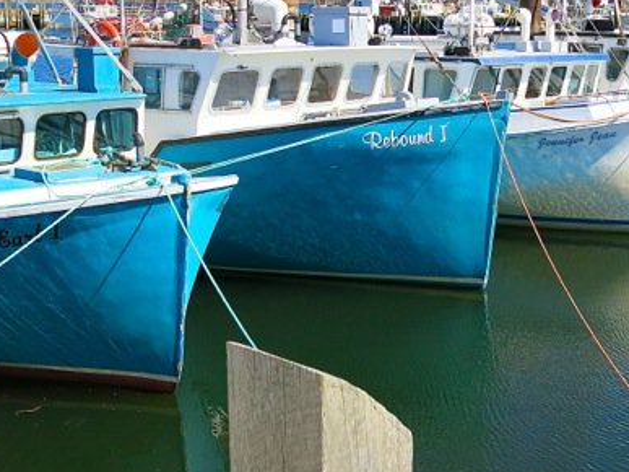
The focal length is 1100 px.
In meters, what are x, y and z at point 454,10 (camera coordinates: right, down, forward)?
(3.07, -4.94, 23.83)

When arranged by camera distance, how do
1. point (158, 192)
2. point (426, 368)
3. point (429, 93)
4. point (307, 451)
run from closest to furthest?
point (307, 451)
point (158, 192)
point (426, 368)
point (429, 93)

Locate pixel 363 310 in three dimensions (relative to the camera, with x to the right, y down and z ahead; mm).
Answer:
(590, 884, 13206)

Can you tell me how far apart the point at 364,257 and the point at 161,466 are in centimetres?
532

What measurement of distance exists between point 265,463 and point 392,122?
10.5m

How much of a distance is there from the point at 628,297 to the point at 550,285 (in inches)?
41.2

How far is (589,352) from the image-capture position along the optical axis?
11.8 metres

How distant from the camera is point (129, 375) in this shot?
9909 millimetres

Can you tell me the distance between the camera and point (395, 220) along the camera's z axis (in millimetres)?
13426

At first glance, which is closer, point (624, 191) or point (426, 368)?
point (426, 368)

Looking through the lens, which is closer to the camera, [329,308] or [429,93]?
[329,308]

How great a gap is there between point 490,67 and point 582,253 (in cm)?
313

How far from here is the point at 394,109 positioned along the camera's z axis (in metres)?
13.4

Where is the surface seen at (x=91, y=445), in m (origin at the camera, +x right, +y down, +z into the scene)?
(-1.81, 1.71, 9.24)

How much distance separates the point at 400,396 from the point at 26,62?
5.25 m

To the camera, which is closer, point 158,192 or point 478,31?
point 158,192

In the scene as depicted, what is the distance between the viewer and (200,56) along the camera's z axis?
511 inches

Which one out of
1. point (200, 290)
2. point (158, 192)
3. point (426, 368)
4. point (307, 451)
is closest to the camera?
point (307, 451)

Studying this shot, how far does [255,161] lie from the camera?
12834mm

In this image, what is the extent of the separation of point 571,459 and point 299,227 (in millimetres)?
5426

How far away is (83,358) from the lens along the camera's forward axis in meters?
9.79

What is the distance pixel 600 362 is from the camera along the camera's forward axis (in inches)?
452

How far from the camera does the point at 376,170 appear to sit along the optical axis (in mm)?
12992
